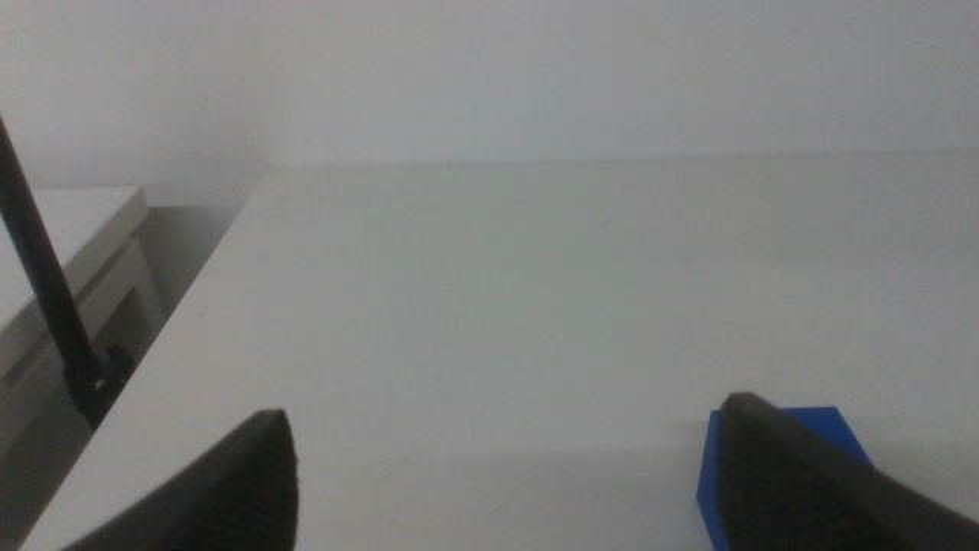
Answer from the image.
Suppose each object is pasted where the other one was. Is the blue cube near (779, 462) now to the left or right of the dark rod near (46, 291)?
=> Left
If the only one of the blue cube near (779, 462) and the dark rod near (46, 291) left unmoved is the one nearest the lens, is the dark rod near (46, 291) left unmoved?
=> No
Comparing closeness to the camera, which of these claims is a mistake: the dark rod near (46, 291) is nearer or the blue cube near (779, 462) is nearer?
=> The dark rod is nearer
